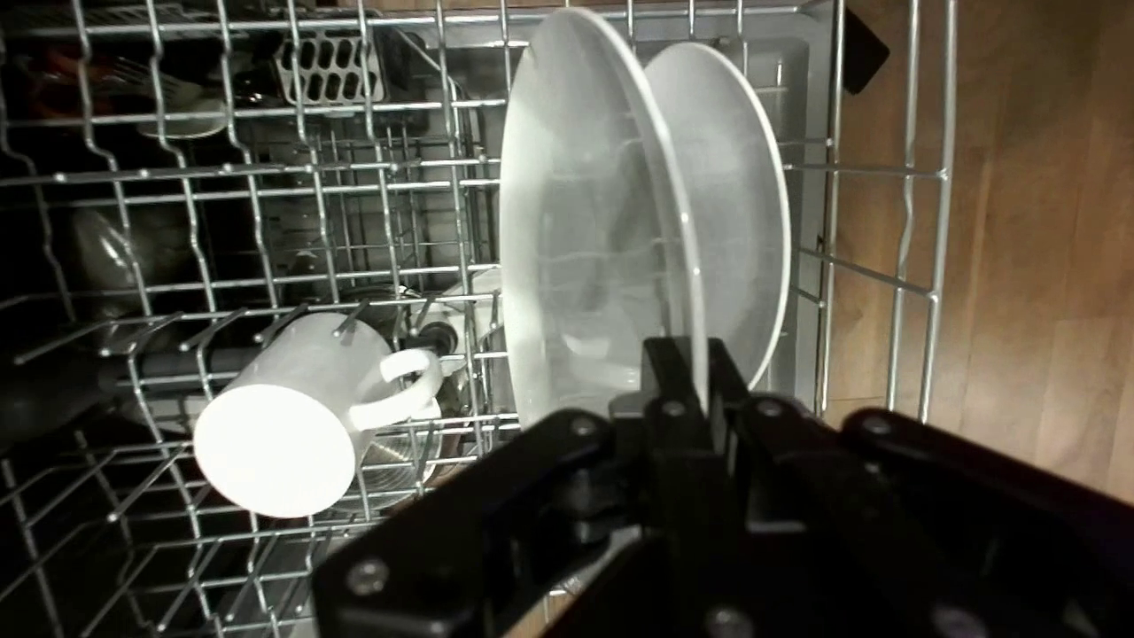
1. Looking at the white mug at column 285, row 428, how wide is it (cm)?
About 8.1 cm
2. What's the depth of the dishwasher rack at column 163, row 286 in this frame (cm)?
About 43.1 cm
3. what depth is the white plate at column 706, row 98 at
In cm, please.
About 31.7 cm
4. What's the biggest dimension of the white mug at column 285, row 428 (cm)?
About 12.1 cm
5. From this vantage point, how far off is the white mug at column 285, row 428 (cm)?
About 32.6 cm
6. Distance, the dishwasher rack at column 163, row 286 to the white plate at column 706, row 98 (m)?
About 0.365 m
